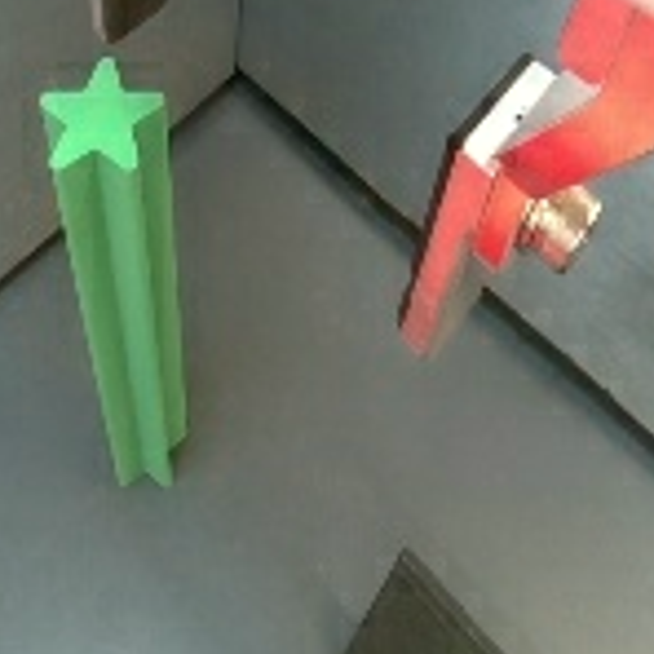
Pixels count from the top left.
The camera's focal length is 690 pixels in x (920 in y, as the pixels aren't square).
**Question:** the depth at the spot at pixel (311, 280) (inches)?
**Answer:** 13.9 inches from the camera.

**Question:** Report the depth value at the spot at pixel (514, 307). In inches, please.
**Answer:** About 13.6 inches from the camera.

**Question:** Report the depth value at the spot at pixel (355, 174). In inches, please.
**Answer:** 15.2 inches or so.

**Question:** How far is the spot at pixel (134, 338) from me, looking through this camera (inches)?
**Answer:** 9.0 inches.

